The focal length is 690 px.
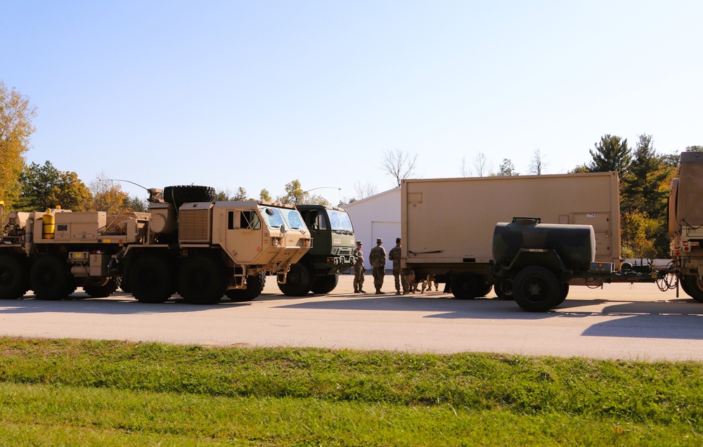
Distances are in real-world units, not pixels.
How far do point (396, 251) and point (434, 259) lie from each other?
213 cm

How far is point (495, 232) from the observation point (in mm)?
15820

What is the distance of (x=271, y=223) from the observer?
57.7ft

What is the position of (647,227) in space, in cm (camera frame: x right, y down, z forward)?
(2035, 27, 4759)

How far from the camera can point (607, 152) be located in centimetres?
5903

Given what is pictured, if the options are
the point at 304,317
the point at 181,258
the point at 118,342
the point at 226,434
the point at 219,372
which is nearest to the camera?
the point at 226,434

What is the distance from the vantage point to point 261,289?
1881 cm

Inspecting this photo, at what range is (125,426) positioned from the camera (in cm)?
651

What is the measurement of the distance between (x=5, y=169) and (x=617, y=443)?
44.1 metres

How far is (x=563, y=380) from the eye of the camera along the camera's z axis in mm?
7312

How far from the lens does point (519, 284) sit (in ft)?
49.0

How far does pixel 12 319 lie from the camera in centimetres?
1410

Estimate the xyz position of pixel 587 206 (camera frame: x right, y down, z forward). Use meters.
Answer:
(6.11, -0.45, 17.91)

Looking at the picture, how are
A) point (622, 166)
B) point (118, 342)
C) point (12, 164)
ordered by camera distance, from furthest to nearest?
point (622, 166) > point (12, 164) > point (118, 342)

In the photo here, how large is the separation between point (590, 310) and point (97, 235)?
13.2m

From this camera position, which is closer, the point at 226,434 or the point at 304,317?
the point at 226,434

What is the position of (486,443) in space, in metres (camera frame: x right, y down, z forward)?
(1.14, 1.85, 5.80)

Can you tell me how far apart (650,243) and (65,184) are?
53.1 m

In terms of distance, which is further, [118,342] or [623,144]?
[623,144]

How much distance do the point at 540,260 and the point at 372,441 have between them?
1005 cm

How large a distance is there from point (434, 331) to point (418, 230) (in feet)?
25.9

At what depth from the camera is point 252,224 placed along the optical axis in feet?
56.7

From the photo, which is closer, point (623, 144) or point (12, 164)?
point (12, 164)
